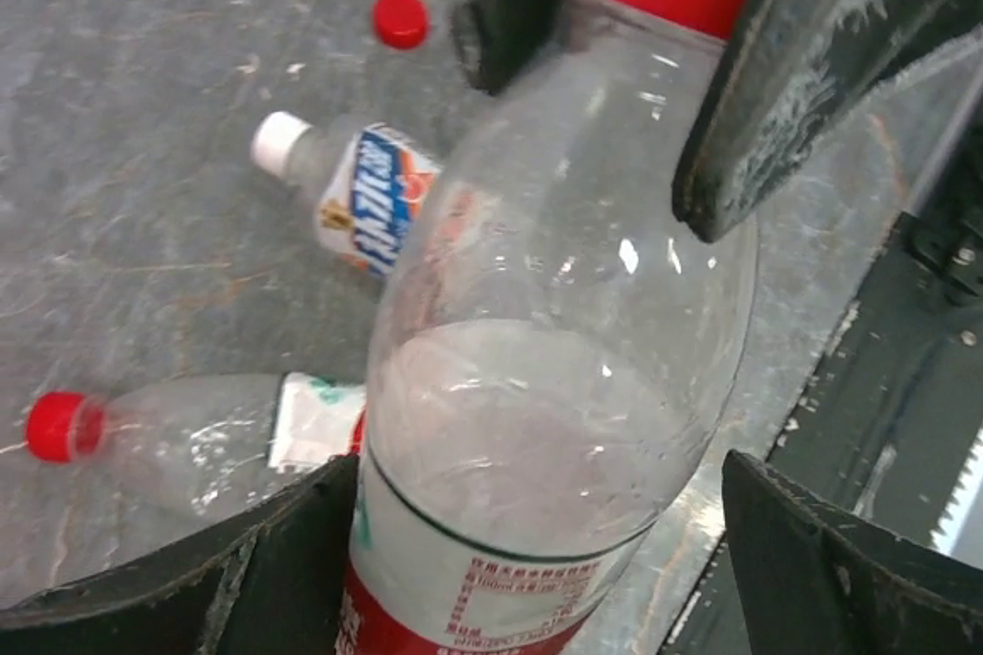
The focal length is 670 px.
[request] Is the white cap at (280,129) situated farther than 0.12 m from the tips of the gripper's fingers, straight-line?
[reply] Yes
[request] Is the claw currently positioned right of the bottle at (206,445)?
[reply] Yes
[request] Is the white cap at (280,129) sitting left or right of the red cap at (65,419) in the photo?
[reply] Right
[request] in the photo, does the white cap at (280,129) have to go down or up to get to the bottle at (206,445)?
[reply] Down
